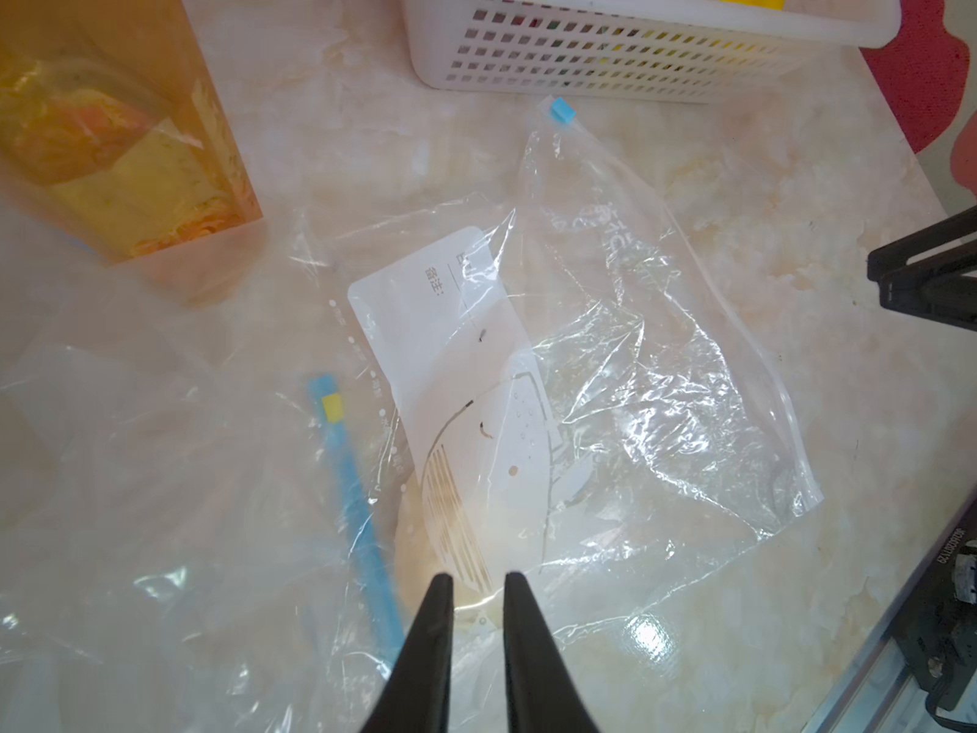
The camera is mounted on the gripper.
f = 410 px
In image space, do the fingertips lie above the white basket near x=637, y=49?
No.
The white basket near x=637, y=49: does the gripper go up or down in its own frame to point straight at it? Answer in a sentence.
For pointing at the white basket near x=637, y=49, the required vertical shift in the tool frame is up.
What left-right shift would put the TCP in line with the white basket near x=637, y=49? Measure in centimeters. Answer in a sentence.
Measured sideways from the fingers, the position of the white basket near x=637, y=49 is 9.6 centimeters to the right.
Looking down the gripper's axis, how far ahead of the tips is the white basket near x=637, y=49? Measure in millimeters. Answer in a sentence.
Along the gripper's pointing direction, the white basket near x=637, y=49 lies ahead of the fingertips by 243 millimeters.
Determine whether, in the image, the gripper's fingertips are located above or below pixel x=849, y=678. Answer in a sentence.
In the image, the gripper's fingertips are above pixel x=849, y=678.
